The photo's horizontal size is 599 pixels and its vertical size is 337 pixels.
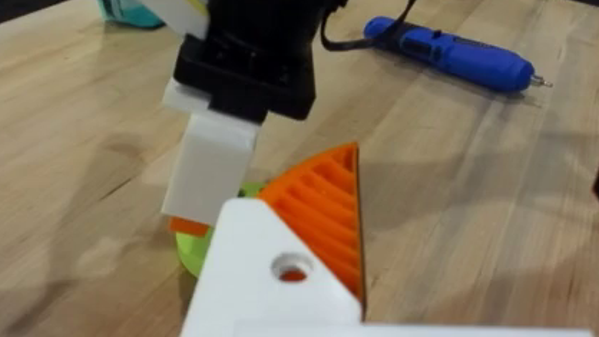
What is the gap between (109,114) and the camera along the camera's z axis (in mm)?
500

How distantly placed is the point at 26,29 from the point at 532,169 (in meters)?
0.569

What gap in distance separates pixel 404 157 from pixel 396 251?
0.115 metres

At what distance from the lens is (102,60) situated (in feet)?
1.890

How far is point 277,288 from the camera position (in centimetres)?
10.7

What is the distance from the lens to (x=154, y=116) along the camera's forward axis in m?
0.498

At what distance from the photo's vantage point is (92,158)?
1.470 ft

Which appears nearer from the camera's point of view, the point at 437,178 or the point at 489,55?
the point at 437,178

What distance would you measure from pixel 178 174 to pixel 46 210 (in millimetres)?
181

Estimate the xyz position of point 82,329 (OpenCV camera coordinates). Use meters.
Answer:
(-0.125, 0.093, 0.325)

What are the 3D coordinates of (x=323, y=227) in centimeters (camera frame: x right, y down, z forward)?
(0.6, 1.5, 13.2)

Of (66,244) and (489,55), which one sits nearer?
(66,244)

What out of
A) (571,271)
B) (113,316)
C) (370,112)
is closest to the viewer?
(113,316)

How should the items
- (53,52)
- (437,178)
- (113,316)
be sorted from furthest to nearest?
(53,52)
(437,178)
(113,316)

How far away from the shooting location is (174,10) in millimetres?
244

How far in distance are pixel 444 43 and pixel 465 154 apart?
170 mm

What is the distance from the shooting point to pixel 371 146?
1.558 ft

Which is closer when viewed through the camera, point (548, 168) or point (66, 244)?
point (66, 244)

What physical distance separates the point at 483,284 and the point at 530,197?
0.378 feet

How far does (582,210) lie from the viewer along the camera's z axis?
41.8cm

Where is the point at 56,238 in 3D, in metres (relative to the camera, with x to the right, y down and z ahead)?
(-0.164, 0.047, 0.380)

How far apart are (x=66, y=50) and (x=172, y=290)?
360 millimetres

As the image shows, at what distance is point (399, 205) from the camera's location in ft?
1.365
